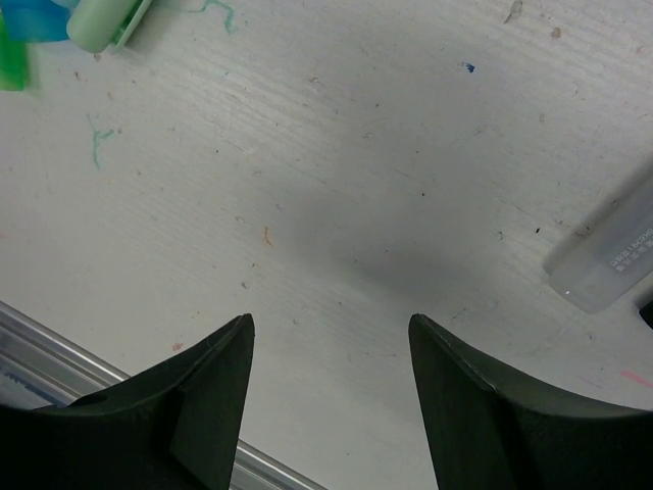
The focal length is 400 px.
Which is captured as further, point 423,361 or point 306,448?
point 306,448

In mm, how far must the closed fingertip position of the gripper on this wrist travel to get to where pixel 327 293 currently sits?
44

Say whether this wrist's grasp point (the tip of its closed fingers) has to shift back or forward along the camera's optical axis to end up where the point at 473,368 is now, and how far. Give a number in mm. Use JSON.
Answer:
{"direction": "back", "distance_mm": 59}

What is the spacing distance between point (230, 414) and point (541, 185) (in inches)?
5.17

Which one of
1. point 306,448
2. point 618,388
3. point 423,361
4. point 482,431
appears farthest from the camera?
point 306,448

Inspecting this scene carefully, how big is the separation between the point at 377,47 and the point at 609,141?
0.09 m

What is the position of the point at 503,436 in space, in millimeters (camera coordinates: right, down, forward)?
(28, 31, 67)

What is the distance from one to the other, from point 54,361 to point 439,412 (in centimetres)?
28.0

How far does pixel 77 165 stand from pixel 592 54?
22.9 centimetres

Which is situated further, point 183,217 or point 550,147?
point 183,217

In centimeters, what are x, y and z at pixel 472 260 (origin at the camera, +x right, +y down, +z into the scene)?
(5.7, 0.4, 16.6)

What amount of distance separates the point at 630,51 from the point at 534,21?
30 millimetres

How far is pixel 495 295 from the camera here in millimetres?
169

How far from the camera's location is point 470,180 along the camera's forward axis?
153 mm

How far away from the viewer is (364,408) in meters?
0.22

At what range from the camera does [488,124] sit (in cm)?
14.4

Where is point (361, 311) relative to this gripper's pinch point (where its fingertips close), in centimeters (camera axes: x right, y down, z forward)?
(1.4, 1.1, 4.2)

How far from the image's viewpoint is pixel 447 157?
5.99 inches

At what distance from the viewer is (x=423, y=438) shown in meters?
0.21

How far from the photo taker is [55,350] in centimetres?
27.0

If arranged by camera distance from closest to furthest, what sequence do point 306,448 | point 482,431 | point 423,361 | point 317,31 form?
point 482,431, point 423,361, point 317,31, point 306,448

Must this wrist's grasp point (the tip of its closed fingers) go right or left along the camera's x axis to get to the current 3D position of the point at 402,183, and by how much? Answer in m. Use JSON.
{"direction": "right", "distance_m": 0.029}

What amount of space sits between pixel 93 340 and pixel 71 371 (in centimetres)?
3.7

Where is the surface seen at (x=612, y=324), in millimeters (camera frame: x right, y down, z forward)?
(112, 29, 160)

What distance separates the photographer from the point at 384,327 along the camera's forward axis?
192 millimetres

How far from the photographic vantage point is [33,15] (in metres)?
0.16

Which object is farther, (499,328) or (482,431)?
(499,328)
